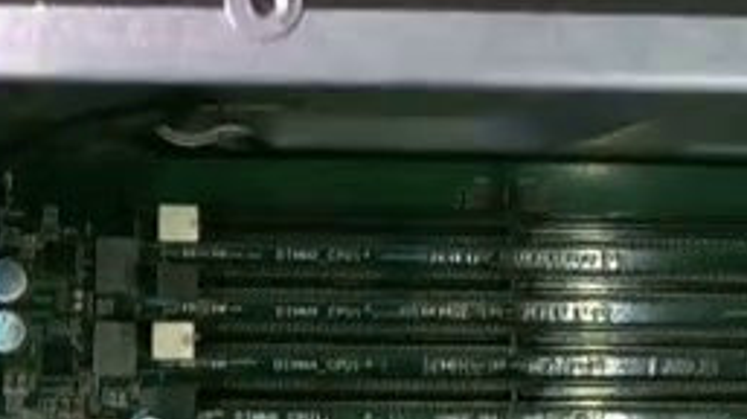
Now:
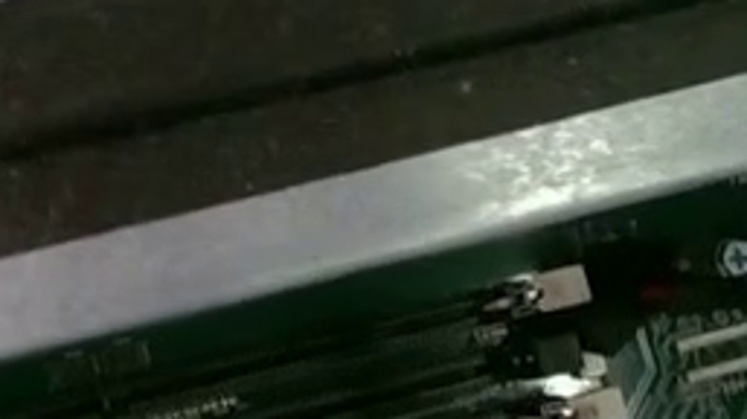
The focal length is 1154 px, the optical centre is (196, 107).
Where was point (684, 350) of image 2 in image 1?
out of view
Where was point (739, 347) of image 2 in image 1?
out of view
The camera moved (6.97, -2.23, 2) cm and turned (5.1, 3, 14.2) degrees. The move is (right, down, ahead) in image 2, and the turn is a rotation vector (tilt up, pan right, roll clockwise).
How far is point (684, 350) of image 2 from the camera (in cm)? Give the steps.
Match in image 1: out of view, so can't triangulate
Depth by eye ≈ 20.9 cm
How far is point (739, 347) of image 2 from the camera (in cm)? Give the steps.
Match in image 1: out of view, so can't triangulate
Depth by eye ≈ 20.9 cm
